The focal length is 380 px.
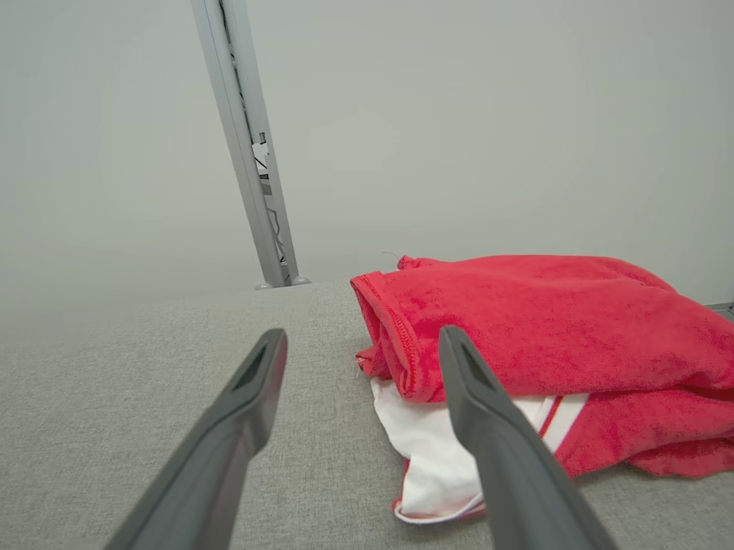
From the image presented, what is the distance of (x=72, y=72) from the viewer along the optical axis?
0.571 m

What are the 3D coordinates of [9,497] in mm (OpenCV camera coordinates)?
(-206, 127, 193)

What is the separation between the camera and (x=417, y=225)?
2.366ft

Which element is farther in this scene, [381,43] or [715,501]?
[381,43]

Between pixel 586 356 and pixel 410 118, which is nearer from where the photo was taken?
pixel 586 356

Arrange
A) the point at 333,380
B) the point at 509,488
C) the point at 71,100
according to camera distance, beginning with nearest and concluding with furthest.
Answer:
1. the point at 509,488
2. the point at 333,380
3. the point at 71,100

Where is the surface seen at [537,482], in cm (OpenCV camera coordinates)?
(3.0, 3.6, 6.3)

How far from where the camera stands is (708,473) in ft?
0.596

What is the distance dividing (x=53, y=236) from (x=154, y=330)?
1.615ft

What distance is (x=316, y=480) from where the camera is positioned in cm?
19.4

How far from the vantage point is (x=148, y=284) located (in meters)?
0.721

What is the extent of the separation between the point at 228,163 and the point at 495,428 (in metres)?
0.668

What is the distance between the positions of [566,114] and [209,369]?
2.214 feet

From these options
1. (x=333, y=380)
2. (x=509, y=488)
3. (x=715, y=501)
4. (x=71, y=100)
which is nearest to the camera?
(x=509, y=488)

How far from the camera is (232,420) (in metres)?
0.074

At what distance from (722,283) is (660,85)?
0.467 meters

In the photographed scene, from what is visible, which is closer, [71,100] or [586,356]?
[586,356]

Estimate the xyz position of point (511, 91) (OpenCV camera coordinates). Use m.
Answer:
(0.231, -0.296, 0.633)

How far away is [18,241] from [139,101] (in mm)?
355

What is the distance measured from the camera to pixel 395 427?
0.671 ft

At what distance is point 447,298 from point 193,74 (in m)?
0.579

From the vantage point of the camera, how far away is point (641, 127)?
66.2 centimetres

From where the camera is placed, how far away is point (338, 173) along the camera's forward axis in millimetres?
674
